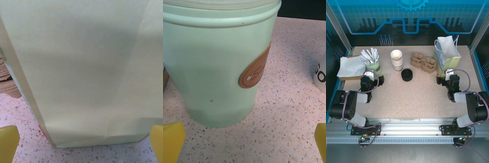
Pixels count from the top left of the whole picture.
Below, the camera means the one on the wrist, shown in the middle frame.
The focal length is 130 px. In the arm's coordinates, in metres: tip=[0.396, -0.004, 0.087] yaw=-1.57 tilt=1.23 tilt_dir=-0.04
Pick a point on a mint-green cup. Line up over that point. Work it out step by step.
Mint-green cup: at (206, 68)
Spot straight below the gripper: (241, 157)
Gap right in the image ≈ -0.033 m
Gap up in the image ≈ 0.030 m
Image right, in the arm's axes = (cos(yaw), sin(yaw)) = (cos(-1.57), sin(-1.57)) = (0.001, -1.000)
Image up, in the arm's axes = (-sin(yaw), cos(yaw)) = (1.000, 0.001)
Move = gap right * image right + gap up * image up = -0.033 * (0.001, -1.000) + 0.030 * (1.000, 0.001) = (0.030, 0.033) m
Goal = tip + move = (0.396, -0.004) + (0.030, 0.033) = (0.426, 0.029) m
Length of the move = sqrt(0.030^2 + 0.033^2) = 0.045 m
Lined up before the move (within 0.02 m)? 0.045 >= 0.02, so no
